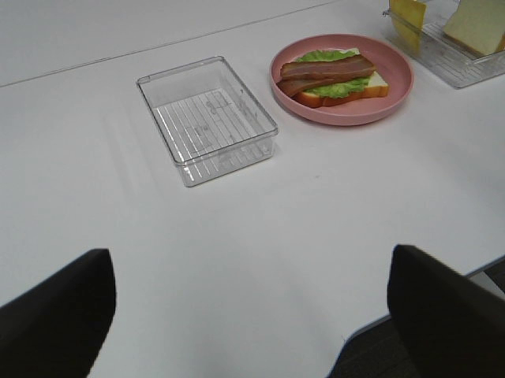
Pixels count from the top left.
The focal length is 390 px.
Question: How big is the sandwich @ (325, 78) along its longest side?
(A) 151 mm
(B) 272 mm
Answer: A

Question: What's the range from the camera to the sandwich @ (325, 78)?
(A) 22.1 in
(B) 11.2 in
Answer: A

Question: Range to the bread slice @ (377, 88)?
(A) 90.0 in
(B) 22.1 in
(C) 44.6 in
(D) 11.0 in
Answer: B

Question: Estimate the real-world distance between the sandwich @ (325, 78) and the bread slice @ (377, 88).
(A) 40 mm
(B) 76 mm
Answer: B

